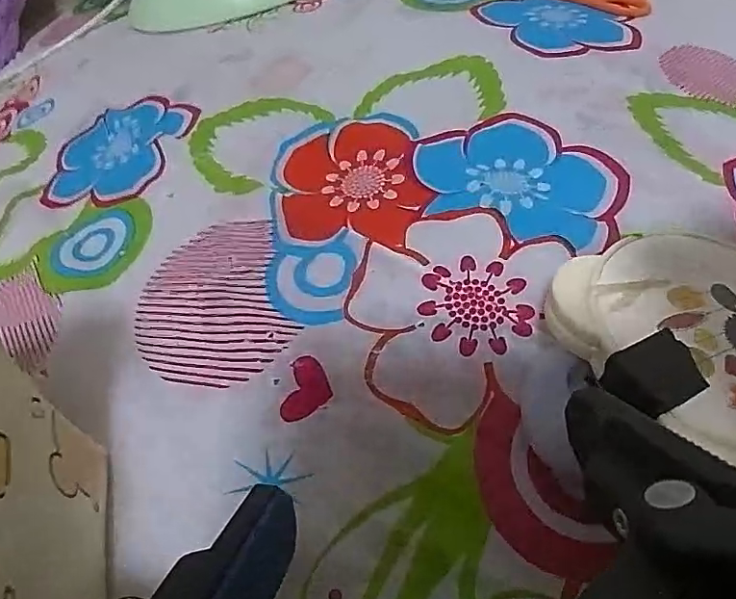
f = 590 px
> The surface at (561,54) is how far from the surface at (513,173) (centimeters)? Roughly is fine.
Estimated: 9 centimeters.
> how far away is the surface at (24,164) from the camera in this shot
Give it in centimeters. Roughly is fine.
Its depth is about 26 centimeters.
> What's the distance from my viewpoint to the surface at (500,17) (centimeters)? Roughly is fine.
Approximately 27 centimeters.
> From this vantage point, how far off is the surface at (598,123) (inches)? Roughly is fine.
It's 8 inches away.
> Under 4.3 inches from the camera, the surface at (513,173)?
nope
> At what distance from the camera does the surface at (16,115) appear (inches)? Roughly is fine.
12 inches from the camera.
